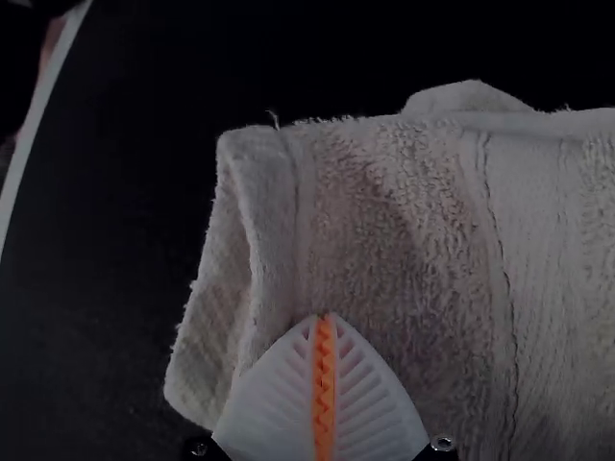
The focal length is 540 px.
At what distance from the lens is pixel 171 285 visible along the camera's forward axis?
238 mm

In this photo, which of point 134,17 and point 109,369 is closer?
point 109,369

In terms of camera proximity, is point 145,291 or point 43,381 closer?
point 145,291

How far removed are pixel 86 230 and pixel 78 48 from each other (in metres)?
0.308

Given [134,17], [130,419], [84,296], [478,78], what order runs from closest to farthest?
[478,78] < [130,419] < [84,296] < [134,17]

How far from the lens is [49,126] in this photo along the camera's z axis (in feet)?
1.600

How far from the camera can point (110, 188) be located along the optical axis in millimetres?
316

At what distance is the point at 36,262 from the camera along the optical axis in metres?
0.391

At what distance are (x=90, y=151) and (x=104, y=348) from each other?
0.167 metres

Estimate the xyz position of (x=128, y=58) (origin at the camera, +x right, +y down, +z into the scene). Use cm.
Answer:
(-14.7, -14.4, 37.4)

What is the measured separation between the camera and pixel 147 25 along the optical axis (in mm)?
370

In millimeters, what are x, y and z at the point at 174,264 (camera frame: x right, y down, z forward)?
(-65, 11, 241)

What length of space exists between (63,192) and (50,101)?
0.711 ft

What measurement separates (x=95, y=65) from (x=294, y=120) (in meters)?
0.319

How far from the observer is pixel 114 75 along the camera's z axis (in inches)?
15.09

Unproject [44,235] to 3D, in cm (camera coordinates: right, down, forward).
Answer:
(-22.5, -0.4, 39.0)

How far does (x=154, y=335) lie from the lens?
0.782 feet

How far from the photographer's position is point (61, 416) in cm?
29.1

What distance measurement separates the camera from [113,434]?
0.796 feet

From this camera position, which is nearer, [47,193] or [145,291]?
[145,291]

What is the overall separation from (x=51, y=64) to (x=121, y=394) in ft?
2.053

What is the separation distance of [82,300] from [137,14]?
0.253 metres

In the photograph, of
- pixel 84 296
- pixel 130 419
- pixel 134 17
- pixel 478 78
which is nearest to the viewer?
pixel 478 78
